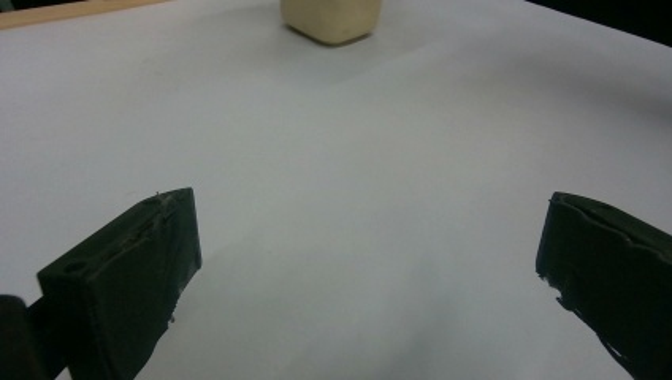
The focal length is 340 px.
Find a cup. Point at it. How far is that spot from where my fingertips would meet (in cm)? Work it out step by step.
Where the fingertips would meet: at (367, 209), depth ≈ 11.2 cm
Cup: at (332, 19), depth ≈ 30.7 cm
Forward = object depth - fingertip depth = 30.7 - 11.2 = 19.5 cm
Right of the fingertips ≈ -1.3 cm
Down from the fingertips ≈ -16.0 cm
Total distance = sqrt(forward^2 + right^2 + down^2) = sqrt(19.5^2 + (-1.3)^2 + (-16.0)^2) = 25.3 cm
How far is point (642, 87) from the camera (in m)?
0.351
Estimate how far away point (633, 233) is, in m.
0.066
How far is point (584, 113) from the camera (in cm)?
29.8
